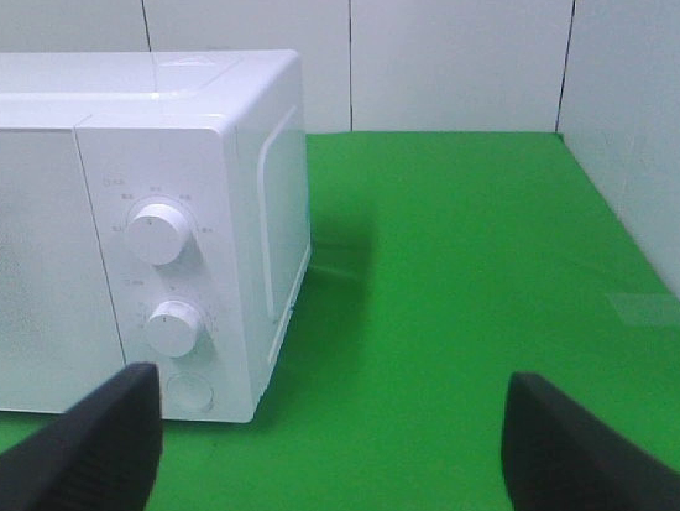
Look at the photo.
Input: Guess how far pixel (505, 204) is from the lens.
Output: Pixel (505, 204) sits about 0.841 m away.
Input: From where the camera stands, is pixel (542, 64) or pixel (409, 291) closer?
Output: Pixel (409, 291) is closest.
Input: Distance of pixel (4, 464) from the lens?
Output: It's 0.078 m away.
